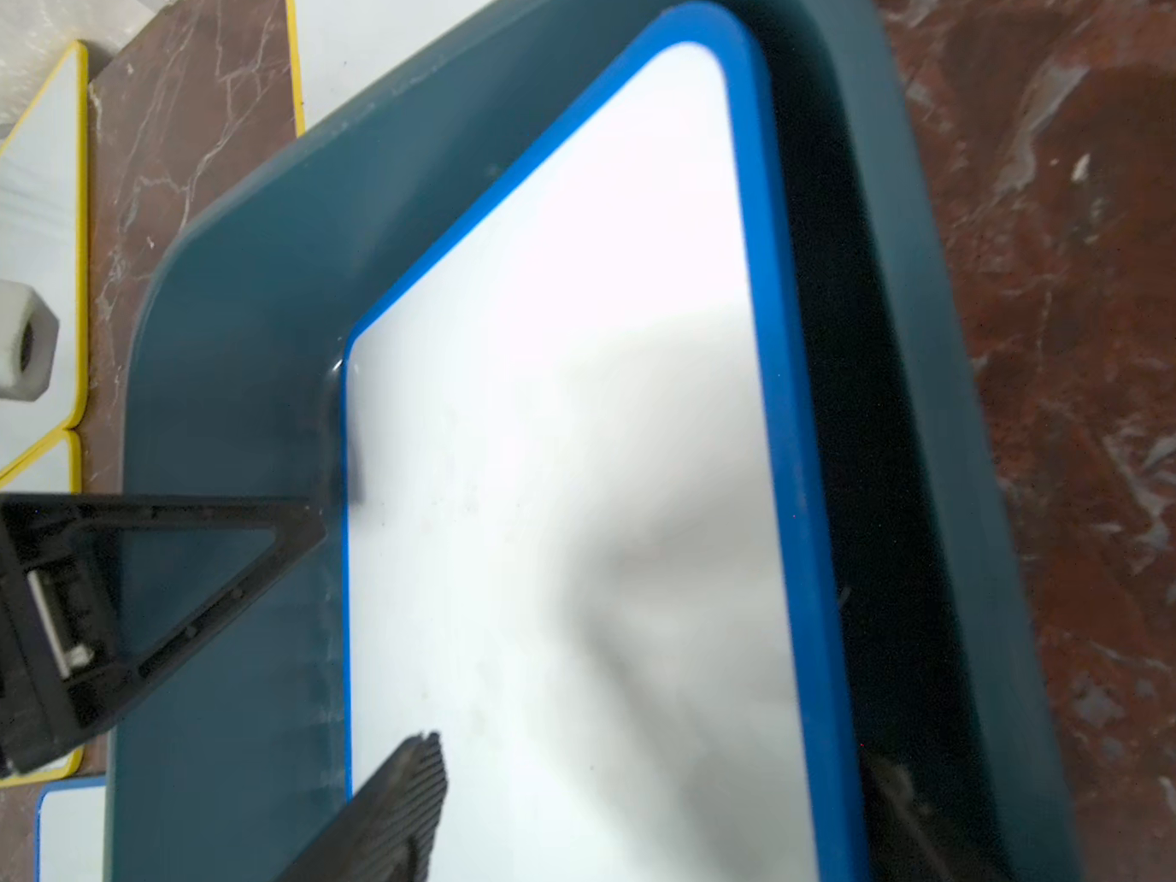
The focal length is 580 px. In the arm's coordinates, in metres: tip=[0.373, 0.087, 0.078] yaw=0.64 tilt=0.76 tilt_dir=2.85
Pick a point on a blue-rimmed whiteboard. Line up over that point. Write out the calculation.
Blue-rimmed whiteboard: at (592, 573)
Going straight down, the gripper lands at: (688, 723)
Error right in the picture: about -0.025 m
Error up in the picture: about 0.025 m
Picture right, in the arm's axes = (cos(yaw), sin(yaw)) = (cos(0.64), sin(0.64)) = (0.802, 0.597)
Picture up, in the arm's axes = (-sin(yaw), cos(yaw)) = (-0.597, 0.802)
Move = error right * picture right + error up * picture up = -0.025 * (0.802, 0.597) + 0.025 * (-0.597, 0.802) = (-0.035, 0.005) m
New position = tip + move = (0.373, 0.087) + (-0.035, 0.005) = (0.338, 0.092) m
Distance to move = sqrt((-0.035)^2 + 0.005^2) = 0.035 m
Lined up before the move (within 0.02 m)? 0.035 >= 0.02, so no
